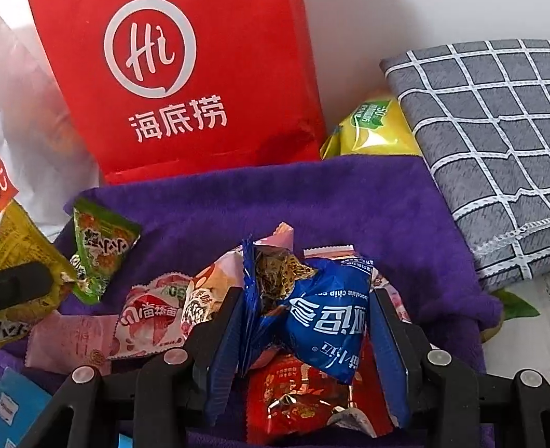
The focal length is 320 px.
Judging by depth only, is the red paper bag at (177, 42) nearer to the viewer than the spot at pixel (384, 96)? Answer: Yep
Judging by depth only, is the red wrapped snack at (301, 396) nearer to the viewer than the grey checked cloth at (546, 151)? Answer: Yep
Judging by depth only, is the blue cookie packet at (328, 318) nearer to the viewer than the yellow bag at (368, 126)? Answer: Yep
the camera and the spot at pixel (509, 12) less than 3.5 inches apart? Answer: Nope
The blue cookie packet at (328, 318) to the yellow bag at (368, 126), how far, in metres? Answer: 0.194 metres
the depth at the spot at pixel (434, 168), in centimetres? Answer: 19.7 centimetres
